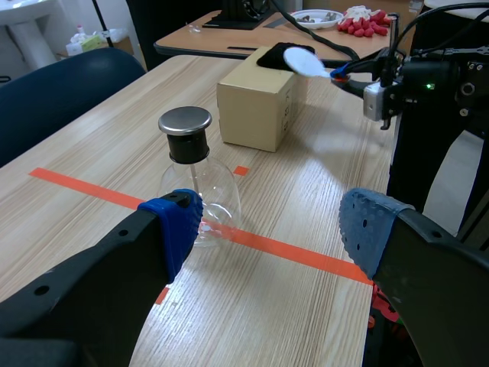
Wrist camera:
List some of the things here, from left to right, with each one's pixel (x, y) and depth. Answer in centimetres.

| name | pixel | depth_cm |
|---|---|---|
| dark blue chair | [35, 105] | 58.8 |
| clear glass bottle | [192, 167] | 29.7 |
| beige cardboard box | [257, 105] | 43.7 |
| black cloth | [273, 59] | 47.4 |
| white plate | [318, 14] | 97.3 |
| red and white glove | [359, 21] | 84.2 |

